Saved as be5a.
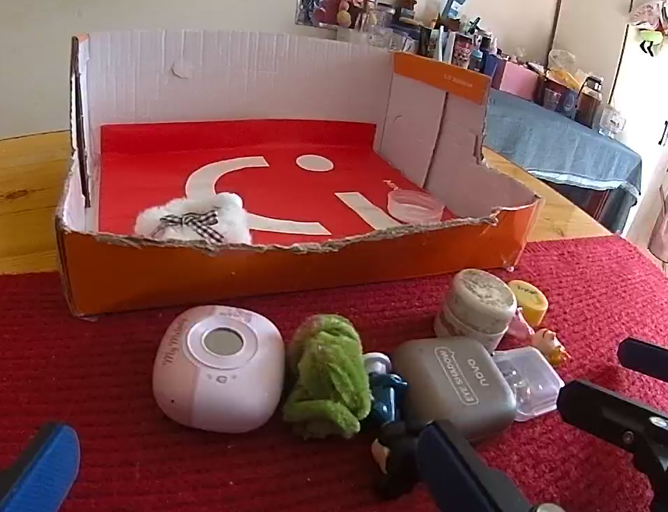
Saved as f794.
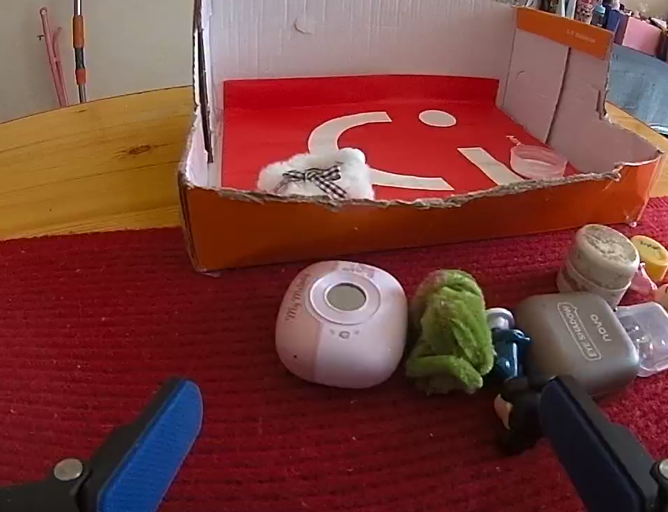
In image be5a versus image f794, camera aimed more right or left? right
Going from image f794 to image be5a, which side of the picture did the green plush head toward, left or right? left
